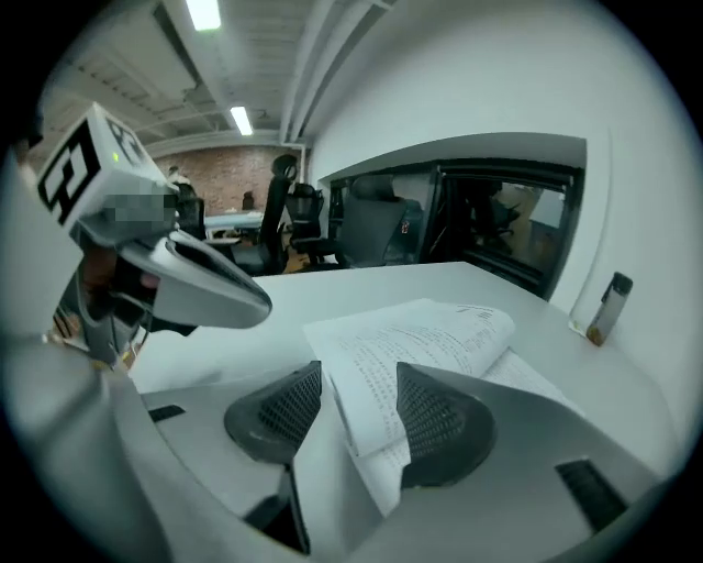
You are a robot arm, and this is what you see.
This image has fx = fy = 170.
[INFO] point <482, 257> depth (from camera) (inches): 48.5
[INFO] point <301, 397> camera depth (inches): 3.1
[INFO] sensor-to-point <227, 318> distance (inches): 3.5
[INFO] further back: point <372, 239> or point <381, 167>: point <381, 167>
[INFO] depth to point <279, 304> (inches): 10.8
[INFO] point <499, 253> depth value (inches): 44.8
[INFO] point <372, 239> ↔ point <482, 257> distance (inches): 39.7
